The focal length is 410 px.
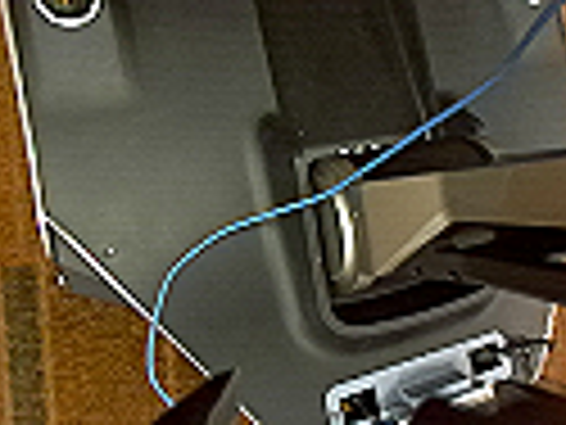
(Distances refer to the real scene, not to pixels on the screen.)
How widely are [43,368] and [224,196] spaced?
1.509ft

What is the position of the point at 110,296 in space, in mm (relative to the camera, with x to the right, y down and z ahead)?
(-158, 77, 385)

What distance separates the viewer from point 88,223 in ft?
1.266

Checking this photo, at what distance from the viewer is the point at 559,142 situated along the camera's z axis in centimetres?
51.7

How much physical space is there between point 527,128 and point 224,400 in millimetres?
536

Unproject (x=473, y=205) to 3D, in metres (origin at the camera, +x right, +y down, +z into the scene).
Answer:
(0.112, -0.004, 0.238)

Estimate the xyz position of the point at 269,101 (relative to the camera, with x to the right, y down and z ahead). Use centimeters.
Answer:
(-1.4, -11.3, 41.8)

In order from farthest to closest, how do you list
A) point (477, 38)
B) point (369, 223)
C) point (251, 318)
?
point (477, 38) > point (251, 318) > point (369, 223)

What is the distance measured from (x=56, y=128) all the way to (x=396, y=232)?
315mm

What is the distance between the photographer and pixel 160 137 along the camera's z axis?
401mm

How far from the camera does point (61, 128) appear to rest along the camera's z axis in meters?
0.384

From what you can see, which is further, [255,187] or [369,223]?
[255,187]

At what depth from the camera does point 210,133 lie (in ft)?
1.341

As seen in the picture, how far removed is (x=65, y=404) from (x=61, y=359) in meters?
0.071

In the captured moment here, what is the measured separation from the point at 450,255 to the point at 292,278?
0.602 feet

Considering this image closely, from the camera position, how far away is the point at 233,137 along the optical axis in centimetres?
41.2

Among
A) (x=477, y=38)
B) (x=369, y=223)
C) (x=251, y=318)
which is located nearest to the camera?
(x=369, y=223)

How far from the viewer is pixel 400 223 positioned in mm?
293

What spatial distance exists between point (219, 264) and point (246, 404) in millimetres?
135

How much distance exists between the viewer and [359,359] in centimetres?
41.9

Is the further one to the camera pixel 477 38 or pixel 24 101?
pixel 477 38

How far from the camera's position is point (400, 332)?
0.429 metres

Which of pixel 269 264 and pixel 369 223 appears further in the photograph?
pixel 269 264
